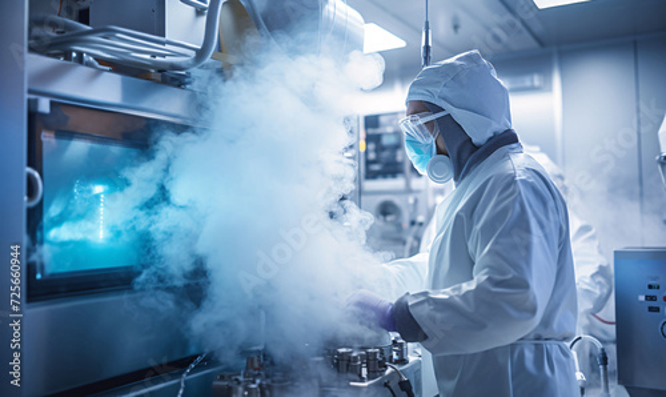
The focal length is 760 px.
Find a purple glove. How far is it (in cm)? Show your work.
Position in the image: (373, 308)
Edges: (352, 293), (394, 323)
Size in pixels = sqrt((394 - 352)^2 + (323 - 293)^2) = 52 px
True size ≈ 13.3 cm
Depth = focal length * true size / size in pixels = 760 * 13.3 / 52 = 194.4 cm
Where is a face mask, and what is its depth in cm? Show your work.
Position in the image: (424, 144)
Edges: (414, 115), (436, 181)
Size in pixels = sqrt((436 - 414)^2 + (181 - 115)^2) = 70 px
True size ≈ 20.8 cm
Depth = focal length * true size / size in pixels = 760 * 20.8 / 70 = 225.8 cm
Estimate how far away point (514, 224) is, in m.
1.847
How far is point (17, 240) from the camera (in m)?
1.543
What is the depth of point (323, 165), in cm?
207.1
